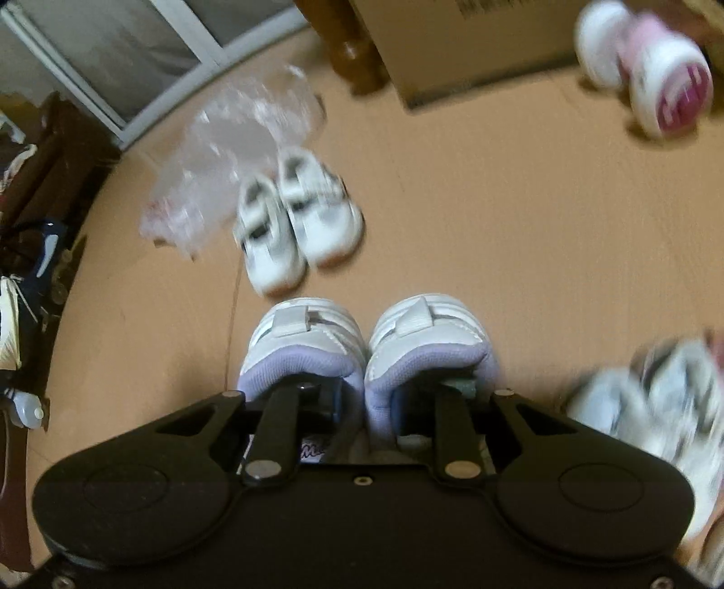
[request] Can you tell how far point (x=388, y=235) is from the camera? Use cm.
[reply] about 35.2 cm
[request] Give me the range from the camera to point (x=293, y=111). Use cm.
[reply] about 48.0 cm
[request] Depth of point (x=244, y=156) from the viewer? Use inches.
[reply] about 17.8 in
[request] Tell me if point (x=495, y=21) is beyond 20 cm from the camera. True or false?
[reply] true
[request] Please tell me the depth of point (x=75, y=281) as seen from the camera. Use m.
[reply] about 0.796 m
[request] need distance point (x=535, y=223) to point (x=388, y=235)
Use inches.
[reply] about 6.0 in
